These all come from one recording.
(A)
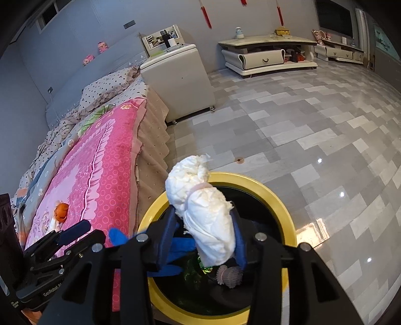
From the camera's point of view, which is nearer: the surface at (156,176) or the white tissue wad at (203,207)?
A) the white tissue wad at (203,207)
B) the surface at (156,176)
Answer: A
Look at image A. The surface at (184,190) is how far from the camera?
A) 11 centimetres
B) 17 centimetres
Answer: A
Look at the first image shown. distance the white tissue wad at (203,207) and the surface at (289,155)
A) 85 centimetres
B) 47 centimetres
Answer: A
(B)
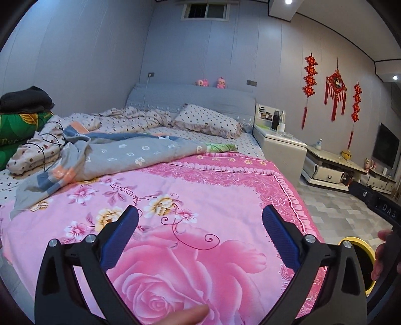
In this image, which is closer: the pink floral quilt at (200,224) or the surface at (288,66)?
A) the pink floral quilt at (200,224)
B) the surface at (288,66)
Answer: A
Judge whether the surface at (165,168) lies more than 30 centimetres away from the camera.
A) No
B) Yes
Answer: B
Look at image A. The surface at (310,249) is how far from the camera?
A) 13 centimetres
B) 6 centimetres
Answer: B
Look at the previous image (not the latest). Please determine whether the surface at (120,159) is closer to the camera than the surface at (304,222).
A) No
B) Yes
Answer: B
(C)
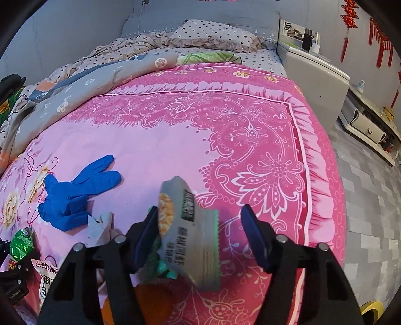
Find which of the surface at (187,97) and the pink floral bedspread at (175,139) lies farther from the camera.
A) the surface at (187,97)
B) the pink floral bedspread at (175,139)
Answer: A
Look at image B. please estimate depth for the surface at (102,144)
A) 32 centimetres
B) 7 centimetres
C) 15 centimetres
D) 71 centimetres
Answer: D
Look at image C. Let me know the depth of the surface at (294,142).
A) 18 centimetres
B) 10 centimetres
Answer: A
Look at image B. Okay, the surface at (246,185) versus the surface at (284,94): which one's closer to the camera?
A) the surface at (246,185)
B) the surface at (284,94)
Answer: A
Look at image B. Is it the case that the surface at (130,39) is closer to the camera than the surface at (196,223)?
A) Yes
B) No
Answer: B
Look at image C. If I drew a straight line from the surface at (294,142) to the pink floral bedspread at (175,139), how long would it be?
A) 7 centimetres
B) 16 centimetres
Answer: B
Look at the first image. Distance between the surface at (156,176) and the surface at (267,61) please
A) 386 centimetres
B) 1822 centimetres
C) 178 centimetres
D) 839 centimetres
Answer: C
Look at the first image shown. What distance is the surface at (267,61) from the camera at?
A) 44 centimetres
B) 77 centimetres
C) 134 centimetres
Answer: C
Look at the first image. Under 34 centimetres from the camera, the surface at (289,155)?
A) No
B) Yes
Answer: A
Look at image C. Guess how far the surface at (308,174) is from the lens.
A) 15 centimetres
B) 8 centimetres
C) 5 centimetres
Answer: A
